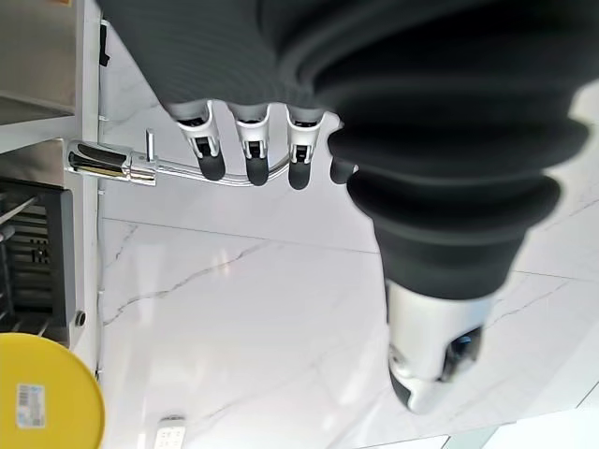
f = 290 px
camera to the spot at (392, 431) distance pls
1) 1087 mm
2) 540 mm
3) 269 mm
1)
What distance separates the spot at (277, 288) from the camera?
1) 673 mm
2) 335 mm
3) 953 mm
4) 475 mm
1)
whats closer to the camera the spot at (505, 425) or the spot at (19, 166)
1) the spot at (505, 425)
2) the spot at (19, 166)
2)
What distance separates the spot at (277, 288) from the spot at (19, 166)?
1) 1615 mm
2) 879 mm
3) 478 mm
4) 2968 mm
3)
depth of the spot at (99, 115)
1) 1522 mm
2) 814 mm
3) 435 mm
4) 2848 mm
3)
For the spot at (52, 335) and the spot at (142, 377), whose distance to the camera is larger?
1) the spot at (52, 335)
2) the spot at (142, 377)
2)
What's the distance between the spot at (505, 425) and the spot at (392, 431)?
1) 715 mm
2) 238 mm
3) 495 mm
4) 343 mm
1)
